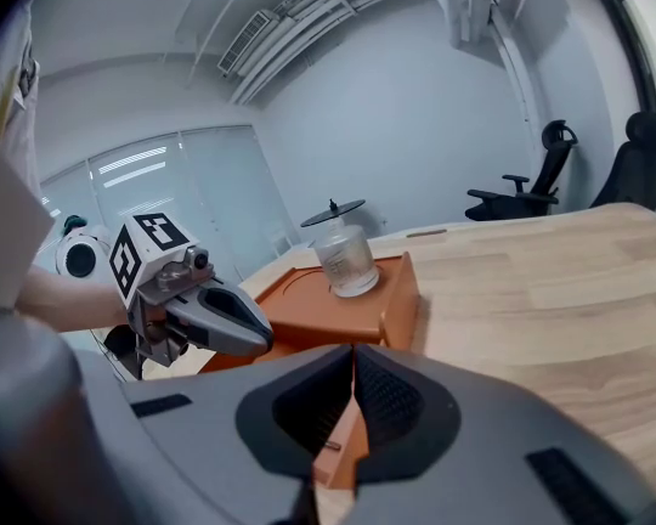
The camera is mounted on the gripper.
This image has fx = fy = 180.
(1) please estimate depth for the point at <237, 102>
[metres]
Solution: 2.04 m or so.
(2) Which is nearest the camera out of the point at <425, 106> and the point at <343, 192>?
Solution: That's the point at <425, 106>.
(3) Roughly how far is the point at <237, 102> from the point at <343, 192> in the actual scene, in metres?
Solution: Straight line: 2.10 m.
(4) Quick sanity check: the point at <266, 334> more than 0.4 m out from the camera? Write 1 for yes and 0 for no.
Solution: 0
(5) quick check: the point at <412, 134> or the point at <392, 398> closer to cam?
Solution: It looks like the point at <392, 398> is nearer.
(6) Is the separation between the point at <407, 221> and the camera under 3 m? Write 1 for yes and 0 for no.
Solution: 1
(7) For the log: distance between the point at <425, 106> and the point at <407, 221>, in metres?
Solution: Estimated: 1.29 m.
